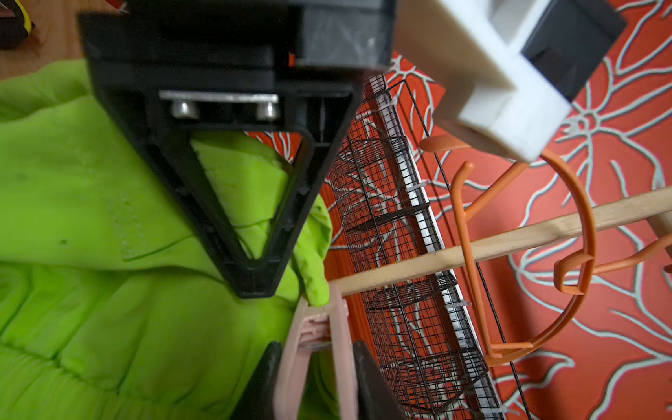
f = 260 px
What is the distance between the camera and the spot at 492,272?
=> Around 0.462 m.
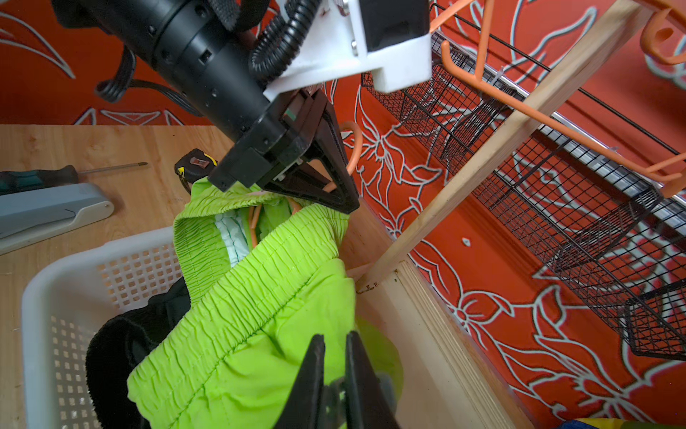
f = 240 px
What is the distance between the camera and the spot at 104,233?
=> Around 0.382 m.
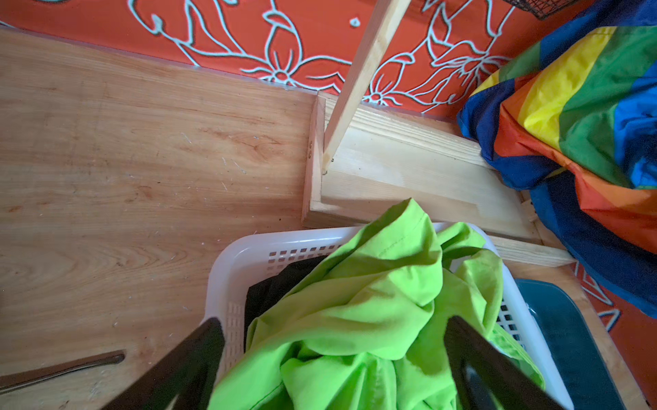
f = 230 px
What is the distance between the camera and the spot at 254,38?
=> Around 0.419 m.
